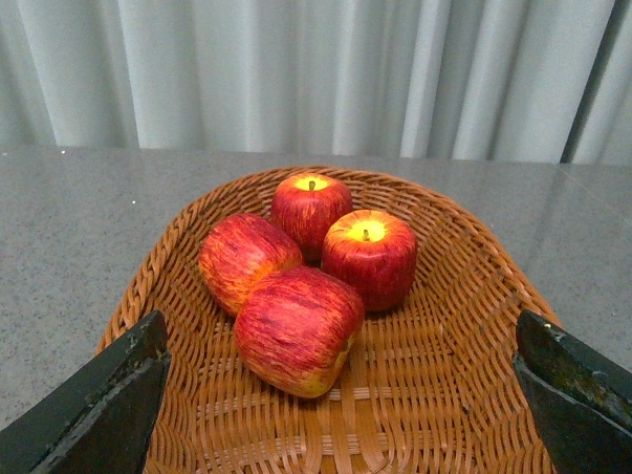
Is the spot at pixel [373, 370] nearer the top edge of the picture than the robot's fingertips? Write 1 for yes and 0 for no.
0
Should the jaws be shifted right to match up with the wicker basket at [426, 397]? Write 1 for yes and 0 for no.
1
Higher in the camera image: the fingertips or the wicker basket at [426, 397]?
the fingertips
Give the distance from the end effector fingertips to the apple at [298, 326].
118 millimeters
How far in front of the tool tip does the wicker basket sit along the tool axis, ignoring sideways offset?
86 millimeters
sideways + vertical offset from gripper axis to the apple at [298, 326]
8 millimeters left, then 82 millimeters down
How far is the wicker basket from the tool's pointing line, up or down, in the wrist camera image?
141 millimeters down
